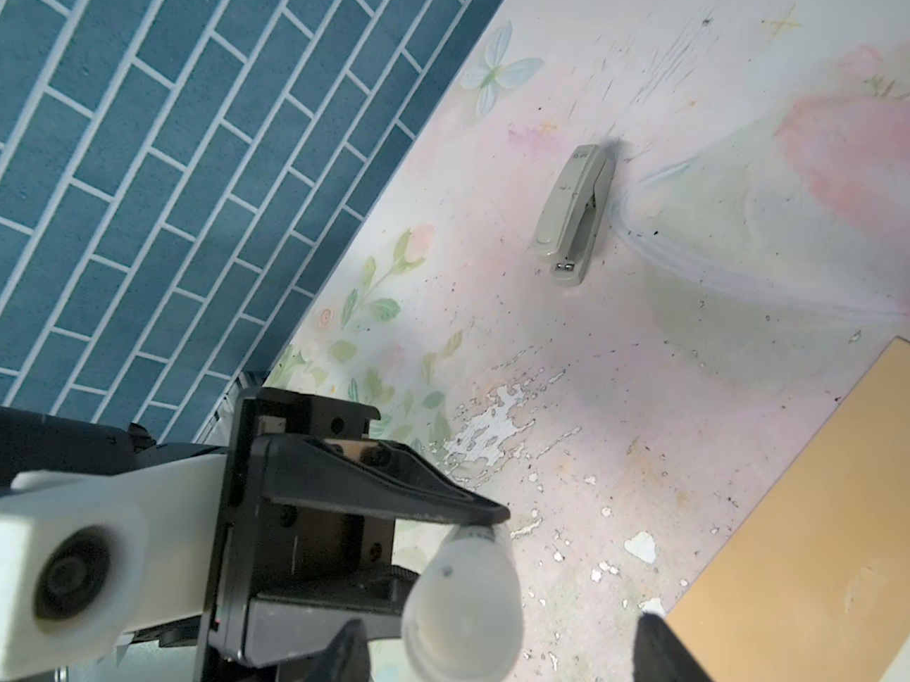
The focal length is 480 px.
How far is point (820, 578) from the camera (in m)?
0.260
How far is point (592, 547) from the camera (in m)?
0.335
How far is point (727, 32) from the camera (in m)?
0.382
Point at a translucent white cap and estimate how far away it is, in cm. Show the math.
Pixel: (462, 609)
Endpoints: (403, 611), (521, 611)
Span in pixels = 521 − 403 = 118 px
True span ≈ 2.5 cm
Depth = focal length × true span / span in pixels = 480 × 2.5 / 118 = 10.2 cm
